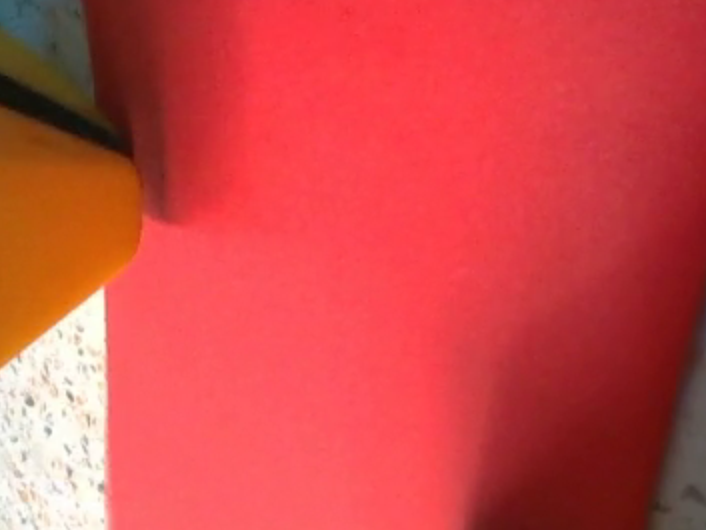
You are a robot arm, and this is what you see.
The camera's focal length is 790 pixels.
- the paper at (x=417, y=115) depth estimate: 0.081 m
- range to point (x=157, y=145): 0.116 m
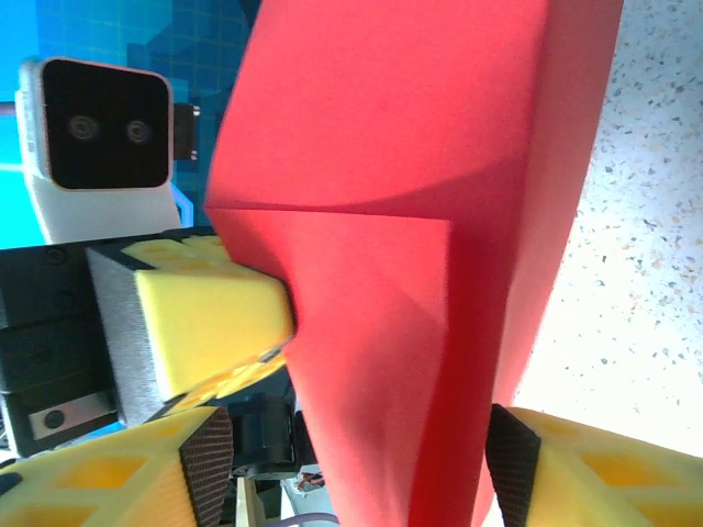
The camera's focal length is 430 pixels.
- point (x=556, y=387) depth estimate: 0.229 m
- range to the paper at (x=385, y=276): 0.094 m
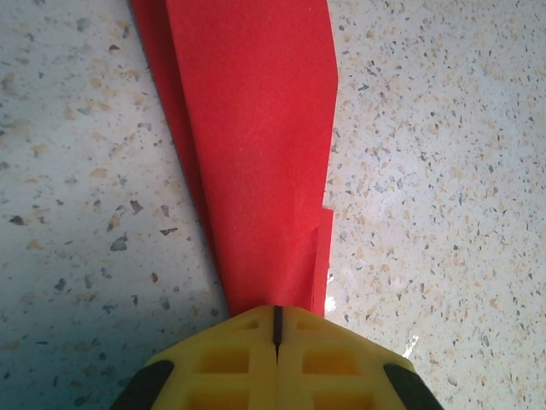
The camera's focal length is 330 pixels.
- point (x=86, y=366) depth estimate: 0.075 m
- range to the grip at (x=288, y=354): 0.065 m
